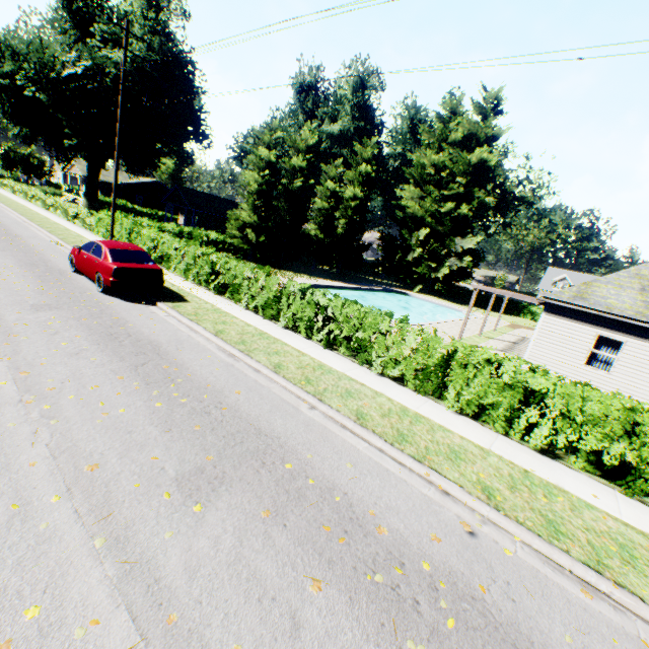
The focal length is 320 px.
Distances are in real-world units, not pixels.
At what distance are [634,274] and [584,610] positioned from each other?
1601cm

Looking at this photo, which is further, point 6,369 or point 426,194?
point 426,194

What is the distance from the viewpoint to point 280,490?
4645 mm

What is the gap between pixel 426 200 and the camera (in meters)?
40.0

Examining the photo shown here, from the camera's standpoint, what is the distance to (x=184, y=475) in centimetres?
450

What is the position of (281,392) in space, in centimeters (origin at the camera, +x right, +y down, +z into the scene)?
(-99, 158, 748)

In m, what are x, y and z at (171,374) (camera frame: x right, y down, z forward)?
(-3.33, 1.09, 7.07)

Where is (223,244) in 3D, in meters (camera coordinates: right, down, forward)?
(-9.64, -7.60, 31.00)

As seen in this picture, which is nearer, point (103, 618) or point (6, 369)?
point (103, 618)

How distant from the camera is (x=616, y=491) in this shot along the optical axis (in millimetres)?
6586

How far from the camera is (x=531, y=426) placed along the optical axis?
8086 millimetres

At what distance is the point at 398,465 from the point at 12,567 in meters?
5.11

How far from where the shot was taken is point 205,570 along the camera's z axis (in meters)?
3.36

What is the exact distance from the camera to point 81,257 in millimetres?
12234

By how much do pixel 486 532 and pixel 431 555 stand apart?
1187 mm

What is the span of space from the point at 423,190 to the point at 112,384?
144ft

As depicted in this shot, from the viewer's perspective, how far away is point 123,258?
37.3 ft

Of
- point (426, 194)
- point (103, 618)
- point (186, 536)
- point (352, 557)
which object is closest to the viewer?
point (103, 618)

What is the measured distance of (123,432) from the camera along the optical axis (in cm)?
502

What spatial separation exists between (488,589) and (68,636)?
4.31 metres

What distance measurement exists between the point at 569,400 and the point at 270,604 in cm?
707

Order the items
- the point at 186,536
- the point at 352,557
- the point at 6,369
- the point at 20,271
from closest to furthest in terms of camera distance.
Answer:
1. the point at 186,536
2. the point at 352,557
3. the point at 6,369
4. the point at 20,271

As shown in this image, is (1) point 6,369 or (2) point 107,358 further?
(2) point 107,358
